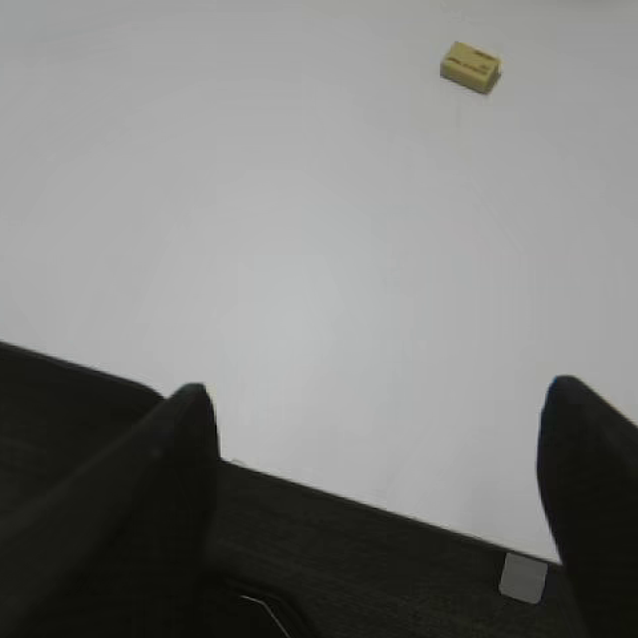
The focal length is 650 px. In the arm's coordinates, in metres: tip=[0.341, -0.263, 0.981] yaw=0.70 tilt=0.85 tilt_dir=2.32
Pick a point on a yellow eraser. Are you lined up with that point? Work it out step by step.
Yellow eraser: pixel (471, 67)
Spot straight below the gripper: (401, 525)
Offset right in the picture ~ 0.049 m
Offset up in the picture ~ 0.262 m
Picture right, in the arm's axes = (cos(yaw), sin(yaw)) = (cos(0.70), sin(0.70)) = (0.765, 0.644)
Picture up, in the arm's axes = (-sin(yaw), cos(yaw)) = (-0.644, 0.765)
Move = offset right * picture right + offset up * picture up = 0.049 * (0.765, 0.644) + 0.262 * (-0.644, 0.765) = (-0.131, 0.232) m
Goal = tip + move = (0.341, -0.263) + (-0.131, 0.232) = (0.210, -0.031) m
Length of the move = sqrt((-0.131)**2 + 0.232**2) = 0.266 m
Lined up (within 0.02 m)? 0.266 >= 0.02, so no
